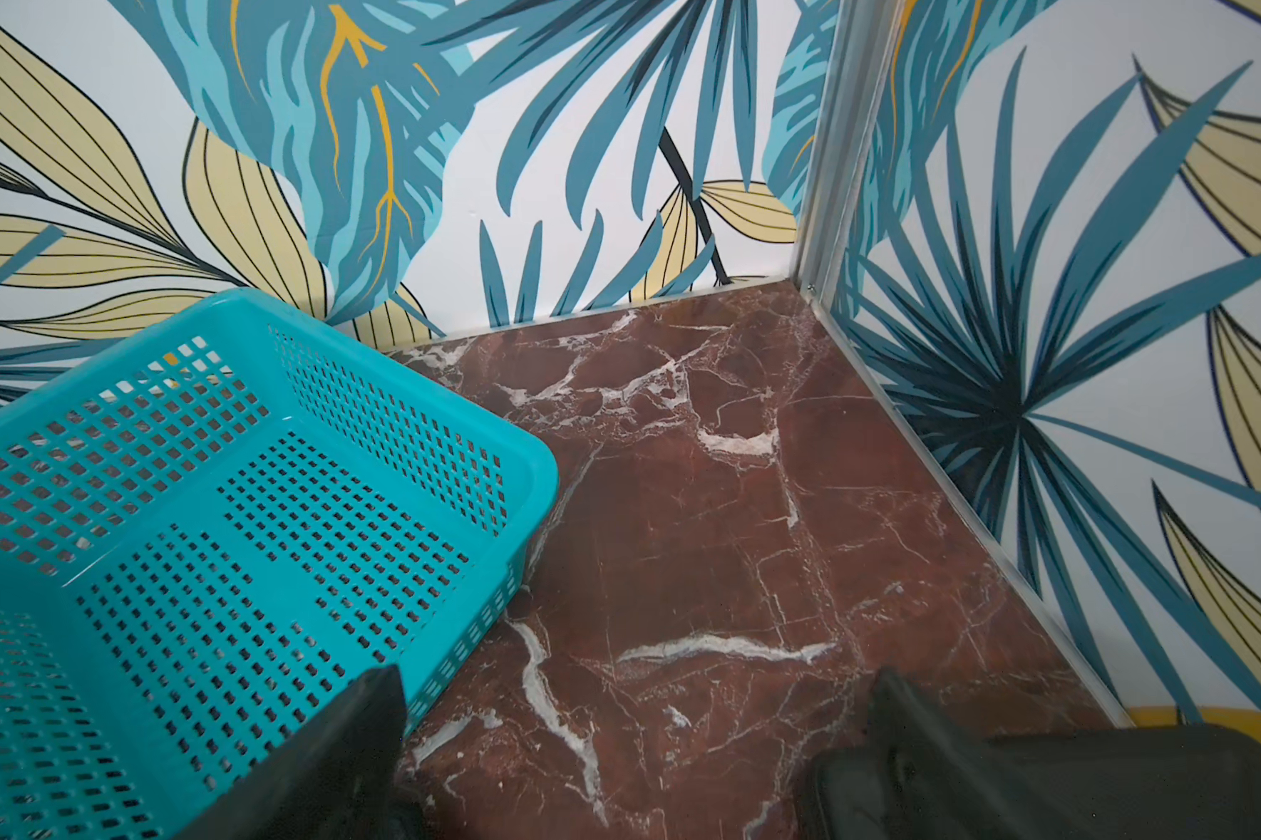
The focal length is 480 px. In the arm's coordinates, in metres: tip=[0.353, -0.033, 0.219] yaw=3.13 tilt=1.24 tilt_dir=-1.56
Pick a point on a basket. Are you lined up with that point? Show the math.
Basket: pixel (246, 517)
Where the gripper would land if lowered vertically: (653, 833)
Gap right in the picture ≈ -0.311 m
Gap up in the picture ≈ 0.176 m
Picture right, in the arm's axes = (cos(yaw), sin(yaw)) = (cos(3.13), sin(3.13)) = (-1.000, 0.012)
Picture up, in the arm's axes = (-sin(yaw), cos(yaw)) = (-0.012, -1.000)
Move = gap right × picture right + gap up × picture up = -0.311 × (-1.000, 0.012) + 0.176 × (-0.012, -1.000) = (0.309, -0.180) m
New position = tip + move = (0.353, -0.033) + (0.309, -0.180) = (0.662, -0.213) m
Length of the move = √(0.309² + (-0.180)²) = 0.358 m
Lined up (within 0.02 m)? 0.358 ≥ 0.02, so no
